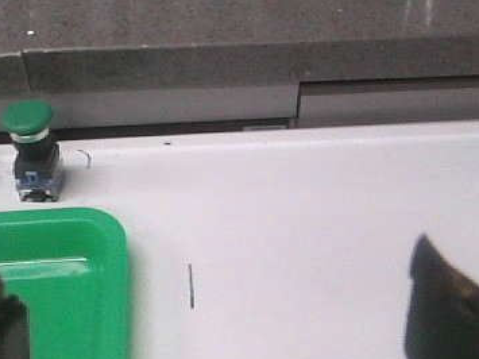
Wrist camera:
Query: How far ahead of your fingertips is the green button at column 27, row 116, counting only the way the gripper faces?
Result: 37 centimetres
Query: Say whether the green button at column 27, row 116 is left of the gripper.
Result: yep
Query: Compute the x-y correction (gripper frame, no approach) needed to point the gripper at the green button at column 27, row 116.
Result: left 13 centimetres, down 9 centimetres
